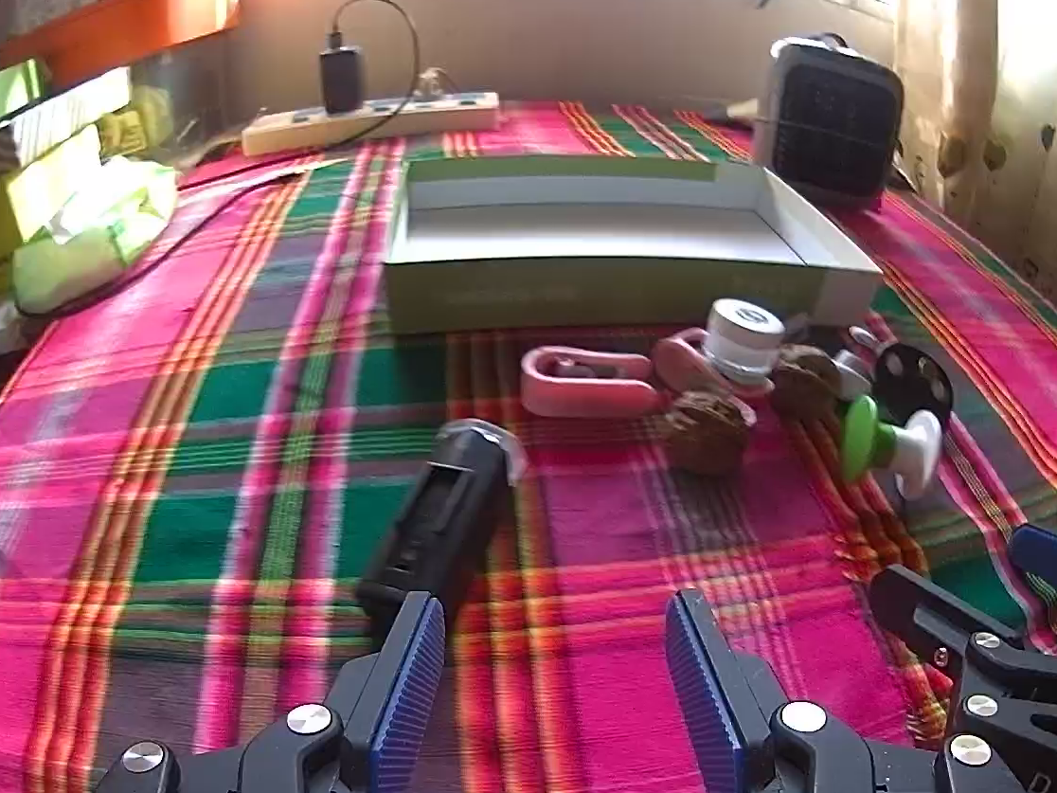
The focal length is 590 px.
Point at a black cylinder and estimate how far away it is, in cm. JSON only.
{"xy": [443, 518], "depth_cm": 15.3}
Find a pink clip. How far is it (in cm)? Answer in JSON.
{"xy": [585, 381], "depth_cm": 20.2}
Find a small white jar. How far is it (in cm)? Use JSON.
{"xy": [742, 338], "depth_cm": 19.4}
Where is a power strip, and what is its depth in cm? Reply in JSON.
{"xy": [372, 120], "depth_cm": 45.8}
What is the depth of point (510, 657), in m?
0.149
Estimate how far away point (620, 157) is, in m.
0.331
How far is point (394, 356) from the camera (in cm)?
23.5
